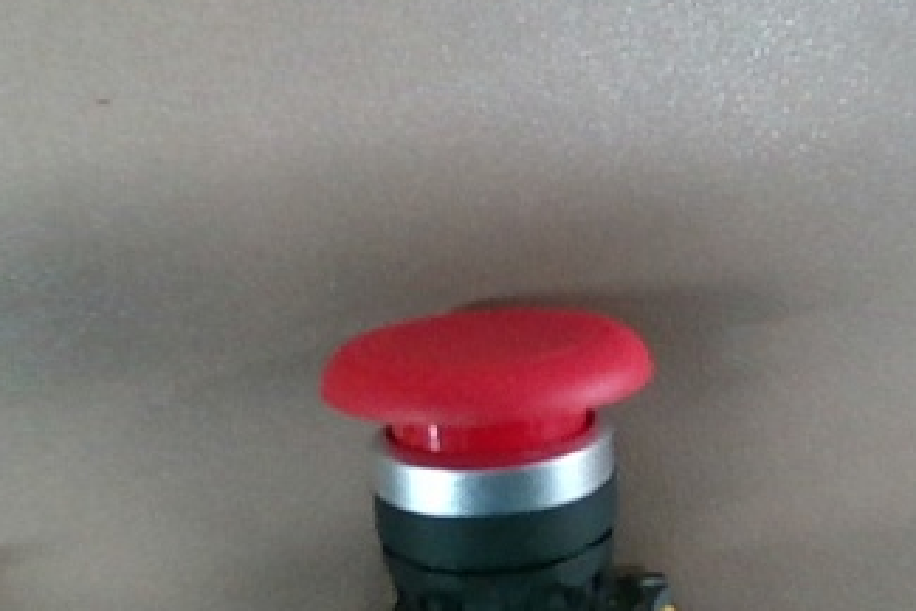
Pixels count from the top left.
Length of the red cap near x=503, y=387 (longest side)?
I'd guess 1.5 in.
